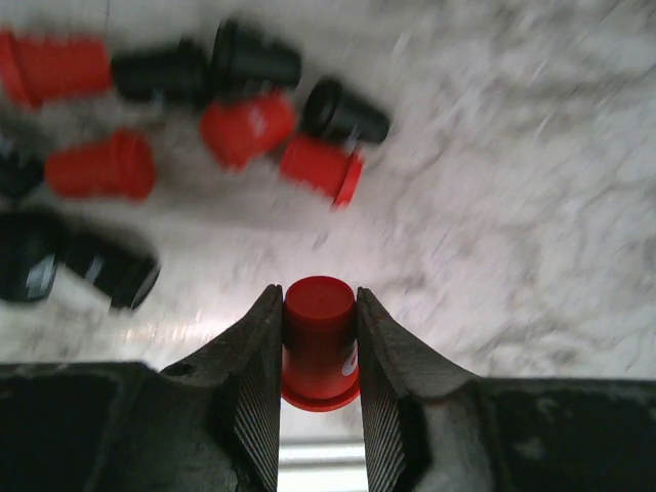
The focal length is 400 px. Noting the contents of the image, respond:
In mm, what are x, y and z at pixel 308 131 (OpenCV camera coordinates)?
(-11, -63, 220)

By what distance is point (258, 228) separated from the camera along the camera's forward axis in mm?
242

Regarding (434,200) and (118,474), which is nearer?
(118,474)

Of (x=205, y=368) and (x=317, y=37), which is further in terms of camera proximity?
(x=317, y=37)

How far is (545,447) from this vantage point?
0.100 ft

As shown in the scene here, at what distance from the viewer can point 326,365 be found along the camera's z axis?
0.131m

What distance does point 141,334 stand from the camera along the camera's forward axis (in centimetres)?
23.6

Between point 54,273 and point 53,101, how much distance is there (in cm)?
8.9

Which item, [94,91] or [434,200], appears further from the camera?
[434,200]

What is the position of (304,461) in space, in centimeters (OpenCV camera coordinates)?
(-1.6, 14.9, 27.7)

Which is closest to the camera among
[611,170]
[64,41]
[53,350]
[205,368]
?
[205,368]

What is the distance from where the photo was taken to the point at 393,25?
0.240 m

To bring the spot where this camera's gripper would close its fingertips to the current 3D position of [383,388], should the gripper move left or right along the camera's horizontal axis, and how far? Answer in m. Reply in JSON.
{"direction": "right", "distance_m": 0.017}

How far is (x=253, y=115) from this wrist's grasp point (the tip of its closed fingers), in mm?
105

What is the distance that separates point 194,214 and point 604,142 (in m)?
0.291

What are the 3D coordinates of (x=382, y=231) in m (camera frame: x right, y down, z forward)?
(0.036, -0.011, 0.261)

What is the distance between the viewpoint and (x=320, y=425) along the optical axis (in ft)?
0.900

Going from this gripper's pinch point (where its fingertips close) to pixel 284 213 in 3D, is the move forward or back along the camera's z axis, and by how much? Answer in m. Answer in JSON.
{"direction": "forward", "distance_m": 0.094}

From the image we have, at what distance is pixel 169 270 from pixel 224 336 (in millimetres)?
154

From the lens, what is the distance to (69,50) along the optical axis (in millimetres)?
181

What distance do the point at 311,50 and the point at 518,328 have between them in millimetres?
242

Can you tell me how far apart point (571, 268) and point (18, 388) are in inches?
13.47

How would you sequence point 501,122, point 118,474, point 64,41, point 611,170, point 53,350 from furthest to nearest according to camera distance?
point 611,170 > point 501,122 > point 53,350 > point 64,41 > point 118,474

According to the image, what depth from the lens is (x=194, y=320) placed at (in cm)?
24.2

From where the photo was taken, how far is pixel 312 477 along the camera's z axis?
281 mm

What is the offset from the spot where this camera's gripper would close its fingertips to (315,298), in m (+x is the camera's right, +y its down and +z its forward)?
(0.002, -0.001, -0.018)

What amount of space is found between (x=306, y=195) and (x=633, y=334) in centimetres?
29.9
